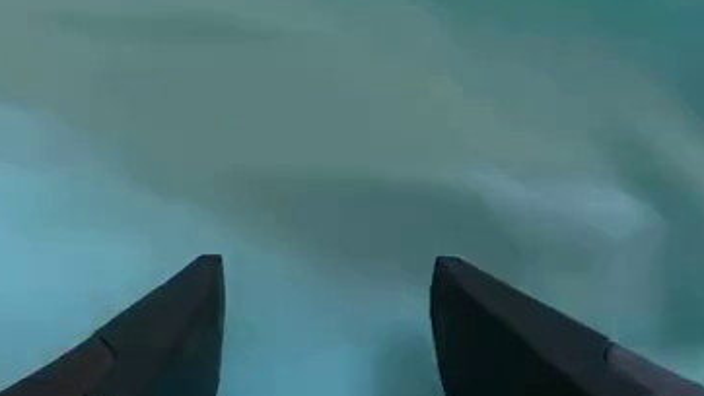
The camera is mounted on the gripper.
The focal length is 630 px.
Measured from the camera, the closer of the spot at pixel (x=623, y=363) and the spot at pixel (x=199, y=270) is the spot at pixel (x=623, y=363).
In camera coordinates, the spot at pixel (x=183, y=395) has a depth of 75 mm.
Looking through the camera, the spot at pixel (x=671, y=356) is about 148 mm away.
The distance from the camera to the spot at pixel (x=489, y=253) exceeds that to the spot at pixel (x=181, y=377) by 71 mm.
